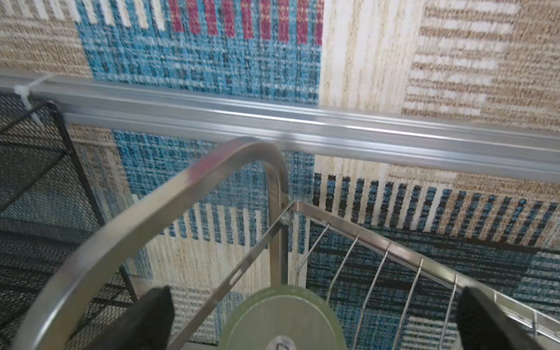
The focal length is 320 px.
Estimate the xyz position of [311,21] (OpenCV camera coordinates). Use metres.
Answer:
(0.025, -0.113, 0.237)

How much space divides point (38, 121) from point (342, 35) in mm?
274

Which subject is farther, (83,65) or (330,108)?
(83,65)

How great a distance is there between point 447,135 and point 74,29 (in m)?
0.33

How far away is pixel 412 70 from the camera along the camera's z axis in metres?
0.24

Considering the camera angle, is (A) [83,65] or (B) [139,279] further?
(B) [139,279]

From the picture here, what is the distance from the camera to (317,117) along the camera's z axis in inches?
10.17

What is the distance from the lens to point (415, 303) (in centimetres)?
42.4

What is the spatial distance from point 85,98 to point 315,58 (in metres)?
0.20

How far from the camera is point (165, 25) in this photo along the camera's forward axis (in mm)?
266

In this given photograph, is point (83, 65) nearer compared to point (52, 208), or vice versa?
point (83, 65)

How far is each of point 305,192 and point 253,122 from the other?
0.12 metres

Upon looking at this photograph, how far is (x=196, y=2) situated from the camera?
24.8cm

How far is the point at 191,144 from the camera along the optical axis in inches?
13.55

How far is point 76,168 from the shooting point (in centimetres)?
33.2

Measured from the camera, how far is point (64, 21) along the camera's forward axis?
28.3 centimetres

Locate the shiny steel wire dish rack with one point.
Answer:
[140,222]

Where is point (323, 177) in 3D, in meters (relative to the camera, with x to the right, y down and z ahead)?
(0.047, 0.001, 0.336)
